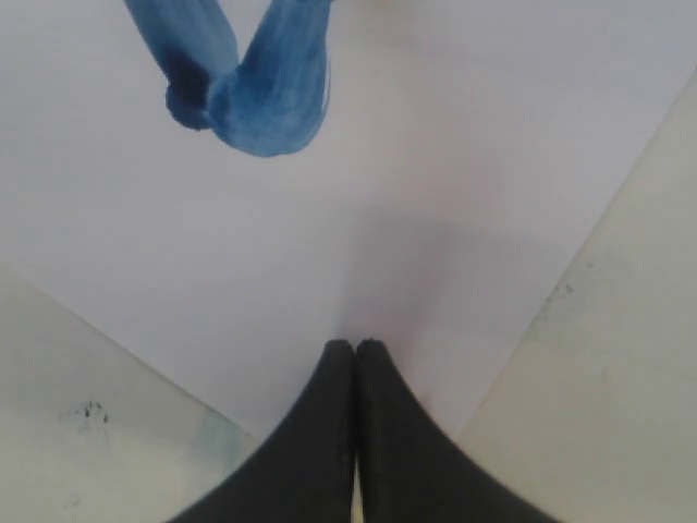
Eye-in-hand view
<question>Which way and how far, horizontally and vertically, to line the fingers up with the paper at pixel (487, 124) (inches)?</question>
<answer>1.4 in to the right; 2.0 in up</answer>
<question>Which way and how far, horizontally and vertically, to line the fingers up with the blue blob at pixel (263, 104) (inches)?</question>
<answer>0.9 in to the left; 2.2 in up</answer>
<question>How far in front of the tool tip does the paper at pixel (487, 124) sit along the gripper's axis, ignoring sideways offset (inches)?</question>
<answer>roughly 1.5 in</answer>
<question>how far ahead of the gripper tips is the blue blob at pixel (263, 104) along its axis
(in inches)</question>
<answer>roughly 1.5 in</answer>
